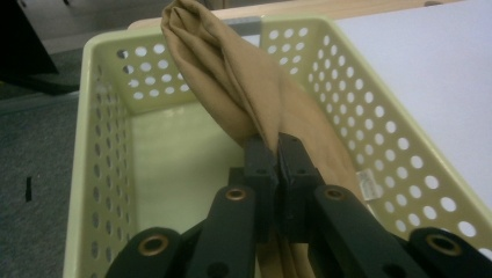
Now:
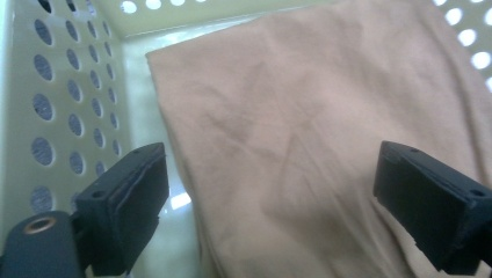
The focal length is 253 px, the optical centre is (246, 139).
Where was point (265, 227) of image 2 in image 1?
hidden
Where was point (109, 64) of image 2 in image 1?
[124, 129]
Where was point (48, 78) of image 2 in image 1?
[99, 136]
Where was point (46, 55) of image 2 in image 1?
[99, 125]
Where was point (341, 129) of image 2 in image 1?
hidden
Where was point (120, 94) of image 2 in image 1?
[129, 148]
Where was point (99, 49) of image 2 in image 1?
[119, 121]
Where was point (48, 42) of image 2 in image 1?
[99, 118]
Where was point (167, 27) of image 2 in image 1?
[162, 106]
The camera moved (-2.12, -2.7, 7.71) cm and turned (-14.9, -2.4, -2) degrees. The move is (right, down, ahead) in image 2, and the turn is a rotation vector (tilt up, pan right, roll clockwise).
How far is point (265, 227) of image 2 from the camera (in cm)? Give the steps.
In image 1: hidden, so can't triangulate
Estimated depth ≈ 11.7 cm
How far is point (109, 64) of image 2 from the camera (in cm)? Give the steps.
In image 1: (124, 129)
Lens distortion: small
Corrected for the turn = (124, 129) rotated by (14.9, 2.4, 2) degrees = (133, 57)
Disparity in x = 133 − 109 = 24 px
Pixels from centre = 133 − 246 = -113 px
Depth = (focal length × move right − pixels from centre × move ahead) ÷ disparity = (253 × (-2.12) − (-113) × 7.71) ÷ 24 = (-536.36 − (-871.23)) ÷ 24 = 334.87 ÷ 24 = 14.0 cm
